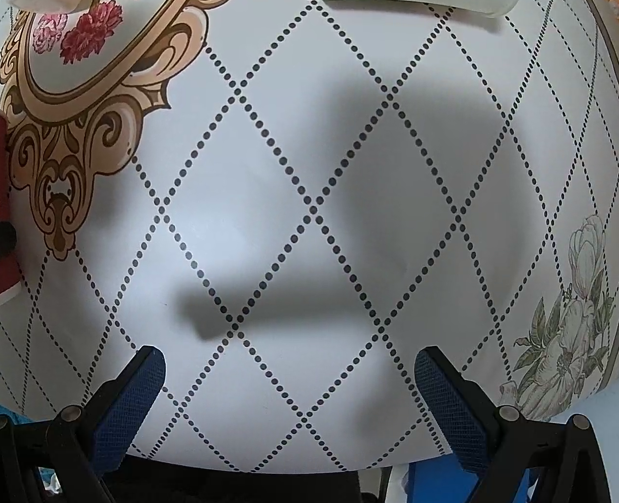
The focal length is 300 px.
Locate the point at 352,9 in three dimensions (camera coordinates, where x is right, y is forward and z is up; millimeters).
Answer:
(26, 125, 134)

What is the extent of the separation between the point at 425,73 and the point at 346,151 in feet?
0.222

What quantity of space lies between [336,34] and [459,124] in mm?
82

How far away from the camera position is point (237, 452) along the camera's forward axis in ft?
0.547

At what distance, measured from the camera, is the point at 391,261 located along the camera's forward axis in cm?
14.8

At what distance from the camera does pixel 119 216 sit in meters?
0.138

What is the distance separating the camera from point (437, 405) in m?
0.088

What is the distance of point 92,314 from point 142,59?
15.7 centimetres

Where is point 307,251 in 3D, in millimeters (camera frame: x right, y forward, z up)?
(-1, 145, 0)

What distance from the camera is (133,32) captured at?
12.0 centimetres

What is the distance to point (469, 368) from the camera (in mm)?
161

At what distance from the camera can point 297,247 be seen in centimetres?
14.5

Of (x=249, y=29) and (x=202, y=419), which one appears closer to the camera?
(x=249, y=29)

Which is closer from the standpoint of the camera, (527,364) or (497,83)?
(497,83)

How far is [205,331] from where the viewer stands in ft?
0.492

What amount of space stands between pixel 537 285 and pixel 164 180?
23.4cm

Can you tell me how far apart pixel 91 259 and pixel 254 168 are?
0.109m

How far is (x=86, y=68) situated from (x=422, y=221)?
221mm

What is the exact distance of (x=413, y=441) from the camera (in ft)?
0.555

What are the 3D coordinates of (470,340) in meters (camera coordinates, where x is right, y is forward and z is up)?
(0.099, 0.158, -0.053)
